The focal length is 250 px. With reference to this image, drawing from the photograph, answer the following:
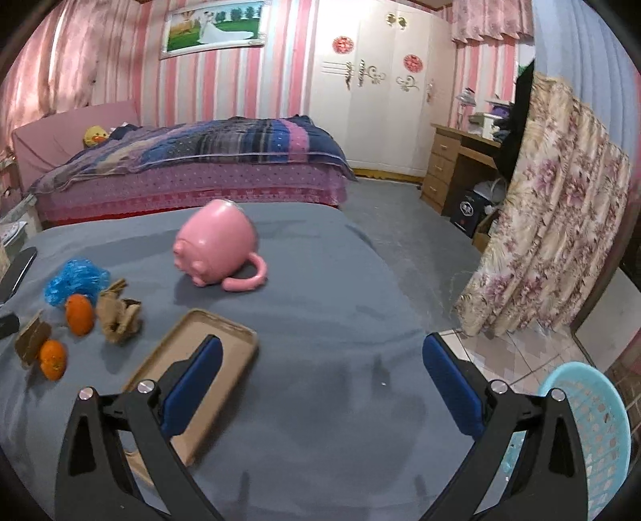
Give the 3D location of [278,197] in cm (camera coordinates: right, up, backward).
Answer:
(-19.7, 30.2, -110.6)

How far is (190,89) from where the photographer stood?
210.3 cm

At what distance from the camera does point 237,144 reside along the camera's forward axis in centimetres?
97.4

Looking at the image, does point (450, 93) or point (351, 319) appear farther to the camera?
point (450, 93)

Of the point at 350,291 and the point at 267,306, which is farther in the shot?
the point at 350,291

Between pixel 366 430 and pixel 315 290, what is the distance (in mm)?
145

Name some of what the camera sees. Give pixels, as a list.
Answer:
- tan phone case (228,355)
- light blue basket (589,433)
- bag (76,281)

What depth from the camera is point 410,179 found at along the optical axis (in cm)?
257.4

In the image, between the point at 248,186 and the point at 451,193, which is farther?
the point at 451,193

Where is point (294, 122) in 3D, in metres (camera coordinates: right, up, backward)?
(-0.224, 1.176, -1.814)

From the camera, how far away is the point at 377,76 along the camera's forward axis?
6.199 ft

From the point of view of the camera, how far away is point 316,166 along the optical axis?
1.040 m

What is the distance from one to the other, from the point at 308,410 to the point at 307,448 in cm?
2.9

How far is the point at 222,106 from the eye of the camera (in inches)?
91.68

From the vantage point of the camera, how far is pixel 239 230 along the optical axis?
237 mm

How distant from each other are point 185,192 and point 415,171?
2.399m

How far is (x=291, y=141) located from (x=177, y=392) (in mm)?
1119

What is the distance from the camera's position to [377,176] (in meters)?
2.524
